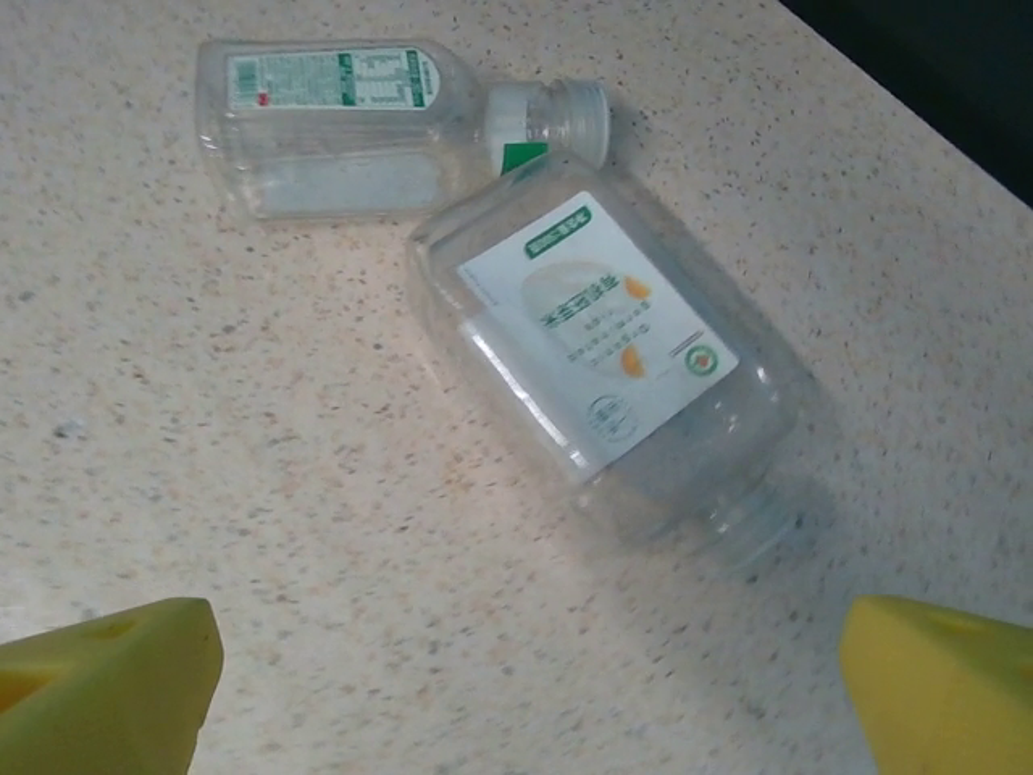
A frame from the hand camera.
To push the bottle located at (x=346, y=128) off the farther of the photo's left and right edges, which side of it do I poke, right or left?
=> Left
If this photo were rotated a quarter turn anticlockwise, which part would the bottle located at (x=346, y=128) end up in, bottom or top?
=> Bottom
